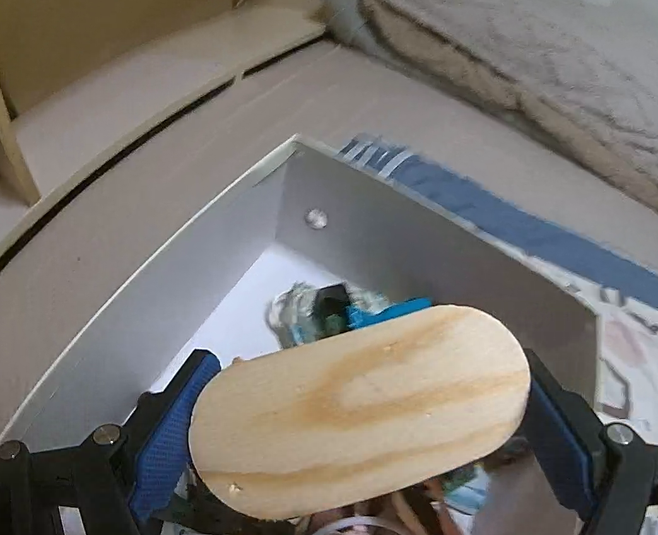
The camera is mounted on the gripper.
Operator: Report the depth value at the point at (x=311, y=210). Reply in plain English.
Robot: Maybe 11.9 in.
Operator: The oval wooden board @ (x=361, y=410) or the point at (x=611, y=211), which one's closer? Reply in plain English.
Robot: The oval wooden board @ (x=361, y=410) is in front.
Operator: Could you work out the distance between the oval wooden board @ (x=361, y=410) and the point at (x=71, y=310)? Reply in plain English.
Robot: My estimate is 12.1 in.
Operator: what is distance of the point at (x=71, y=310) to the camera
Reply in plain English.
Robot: Close to 11.3 in.
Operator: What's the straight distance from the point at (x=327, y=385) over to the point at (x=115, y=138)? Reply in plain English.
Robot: Estimated: 16.7 in.
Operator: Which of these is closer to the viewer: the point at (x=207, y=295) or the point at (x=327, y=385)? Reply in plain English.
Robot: The point at (x=327, y=385) is closest.
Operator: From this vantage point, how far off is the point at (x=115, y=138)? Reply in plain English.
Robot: I'd estimate 15.2 in.
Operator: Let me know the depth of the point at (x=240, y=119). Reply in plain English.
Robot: 18.7 in.
